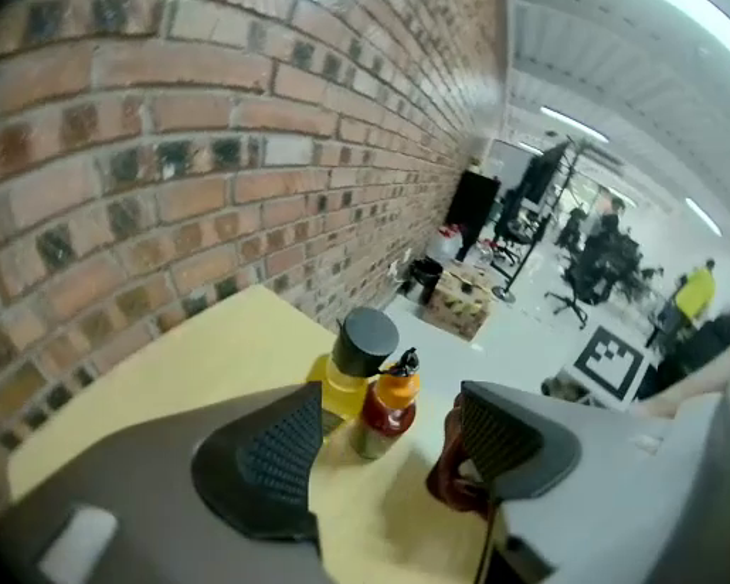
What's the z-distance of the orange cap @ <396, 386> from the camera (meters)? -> ~0.16 m
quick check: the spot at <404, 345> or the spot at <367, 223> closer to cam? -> the spot at <367, 223>
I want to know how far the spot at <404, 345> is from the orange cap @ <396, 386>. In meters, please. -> ~1.25 m
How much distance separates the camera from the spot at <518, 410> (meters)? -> ~0.06 m
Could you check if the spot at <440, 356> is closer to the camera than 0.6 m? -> no
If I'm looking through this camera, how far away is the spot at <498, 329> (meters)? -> ~1.60 m
